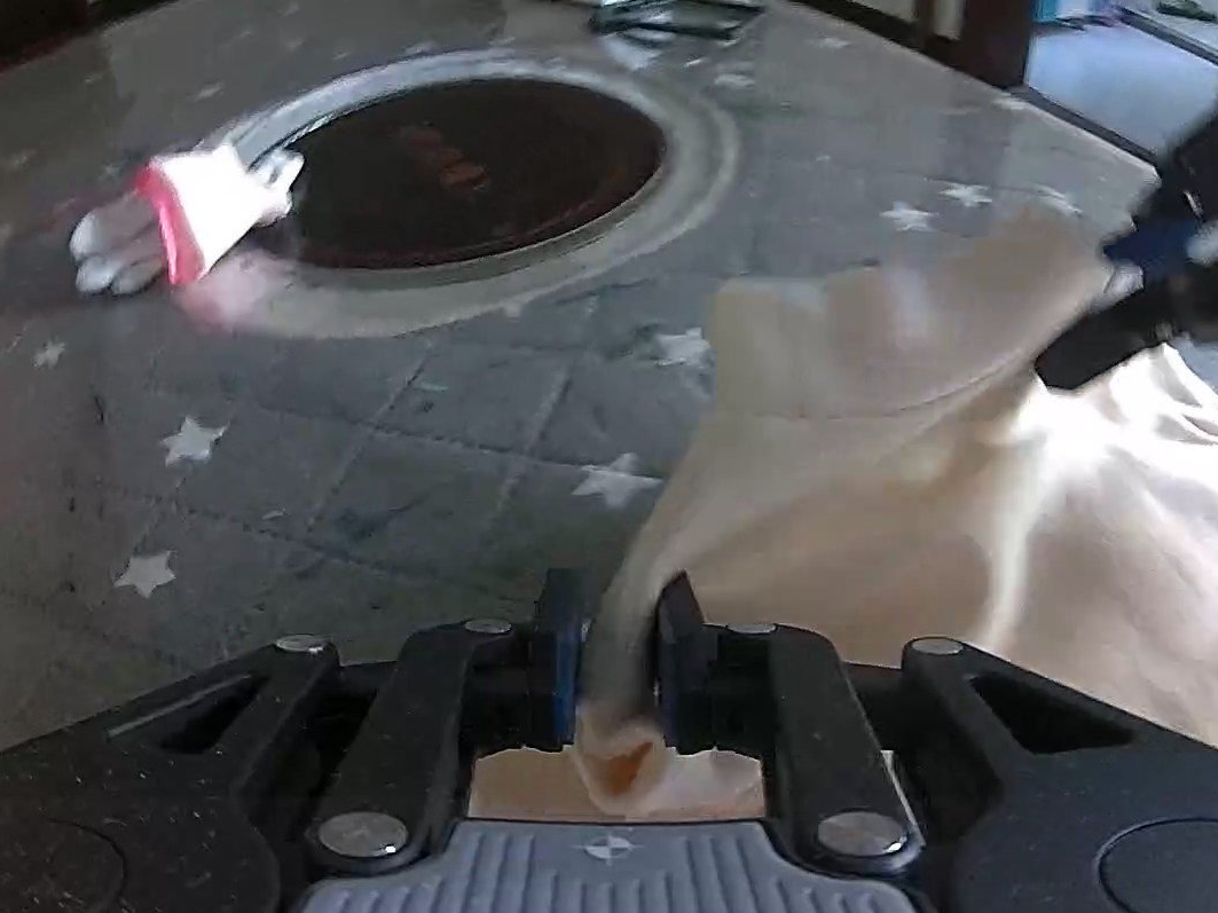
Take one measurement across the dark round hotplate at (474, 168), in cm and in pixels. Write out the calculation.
True span ≈ 19.4 cm
Opposite edges: (300, 193), (663, 143)
Apparent span = √((663 − 300)² + (193 − 143)²) = 366 px
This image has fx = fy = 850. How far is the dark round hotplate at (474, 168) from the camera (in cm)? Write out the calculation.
Distance from the camera = focal length × true span / apparent span = 850 × 19.4 / 366 = 45.1 cm
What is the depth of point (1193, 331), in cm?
17.5
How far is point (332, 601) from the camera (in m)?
0.228
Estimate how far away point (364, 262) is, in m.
0.362
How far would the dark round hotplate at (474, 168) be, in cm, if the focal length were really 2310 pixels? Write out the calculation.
Distance from the camera = focal length × true span / apparent span = 2310 × 19.4 / 366 = 122.4 cm
